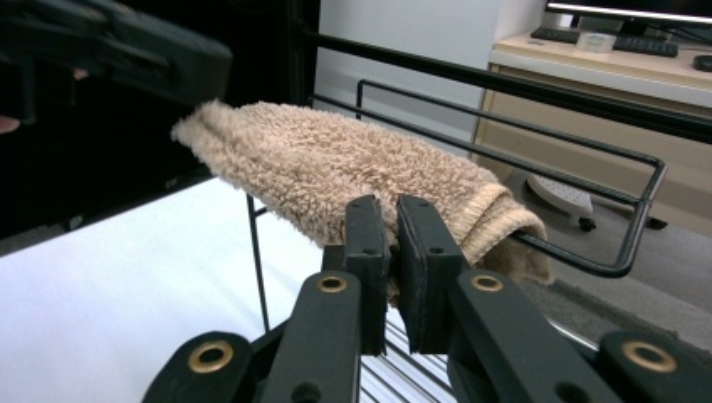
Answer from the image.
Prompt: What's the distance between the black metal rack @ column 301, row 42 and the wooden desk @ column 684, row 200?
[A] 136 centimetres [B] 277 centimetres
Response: A

